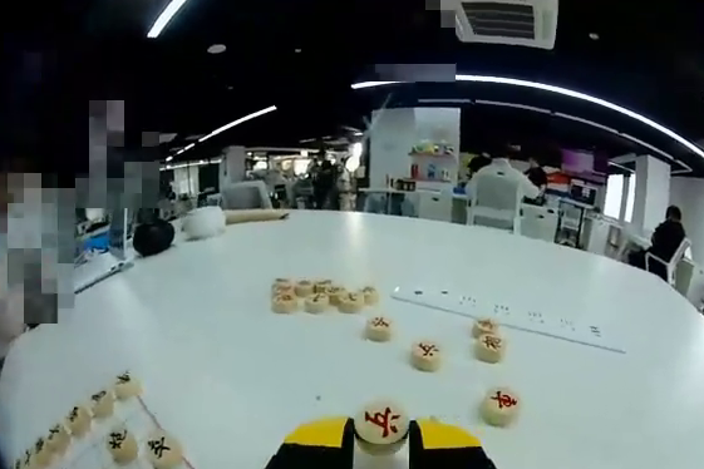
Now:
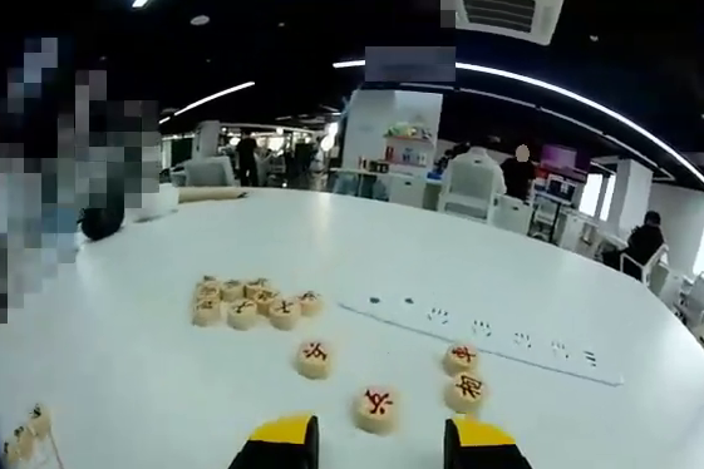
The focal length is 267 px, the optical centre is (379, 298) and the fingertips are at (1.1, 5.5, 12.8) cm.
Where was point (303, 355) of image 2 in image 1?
[370, 325]
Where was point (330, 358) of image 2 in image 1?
[390, 328]
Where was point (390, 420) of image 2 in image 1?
[436, 364]
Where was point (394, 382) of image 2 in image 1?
[437, 343]
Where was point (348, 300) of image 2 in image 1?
[397, 293]
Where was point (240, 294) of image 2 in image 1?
[311, 290]
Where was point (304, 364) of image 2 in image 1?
[372, 331]
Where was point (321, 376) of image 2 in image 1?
[385, 339]
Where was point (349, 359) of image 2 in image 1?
[403, 330]
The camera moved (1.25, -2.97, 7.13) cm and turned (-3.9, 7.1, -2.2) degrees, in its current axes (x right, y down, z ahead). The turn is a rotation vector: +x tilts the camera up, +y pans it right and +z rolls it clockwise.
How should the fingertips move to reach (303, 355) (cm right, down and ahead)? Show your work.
Match in image 1: (370, 325)
Lens distortion: small
Corrected for the turn = (370, 325) rotated by (3.9, -7.1, 2.2) degrees = (336, 306)
Shift in y = 306 - 355 = -49 px
Pixels from centre = 306 - 298 = 8 px
Depth = (focal length * move down - pixels from centre * move ahead) / shift = (267 * (-2.97) - 8 * 7.13) / (-49) = (-792.99 - 57.04) / (-49) = -850.03 / (-49) = 17.3 cm
Right of the camera ≈ -5.2 cm
Down from the camera ≈ 3.9 cm
Offset = (right, down, depth) - fingertips = (-5.2, 3.9, 17.3) - (1.1, 5.5, 12.8) = (-6.3, -1.6, 4.5) cm
Between the fingers? no
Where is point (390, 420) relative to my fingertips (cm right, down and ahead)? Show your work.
Match in image 1: (436, 364)
Lens distortion: too large to triangulate
Depth ≈ 13.5 cm
Right of the camera ≈ 0.6 cm
Down from the camera ≈ 6.7 cm
Offset = (right, down, depth) - fingertips = (0.6, 6.7, 13.5) - (1.1, 5.5, 12.8) = (-0.5, 1.2, 0.7) cm
Between the fingers? maybe
